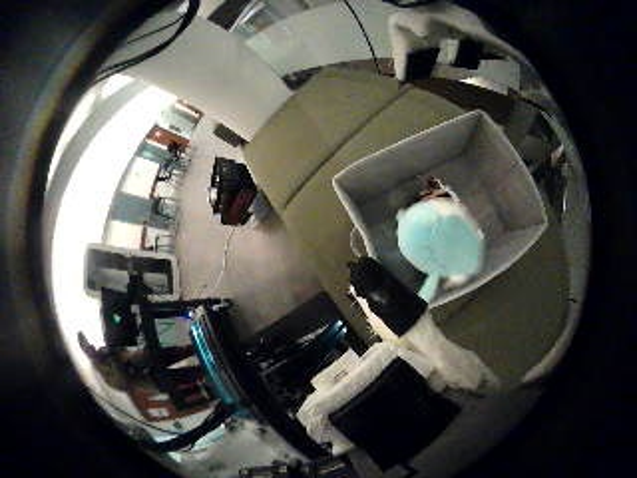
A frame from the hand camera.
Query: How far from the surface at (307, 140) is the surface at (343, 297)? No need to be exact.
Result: About 22 inches.
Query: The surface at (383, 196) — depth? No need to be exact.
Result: About 14 inches.
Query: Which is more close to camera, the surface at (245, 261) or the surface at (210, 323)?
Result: The surface at (210, 323).
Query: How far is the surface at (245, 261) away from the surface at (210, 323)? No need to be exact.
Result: About 47 inches.
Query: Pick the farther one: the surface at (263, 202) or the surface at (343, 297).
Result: The surface at (263, 202).
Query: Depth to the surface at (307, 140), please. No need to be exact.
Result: About 21 inches.
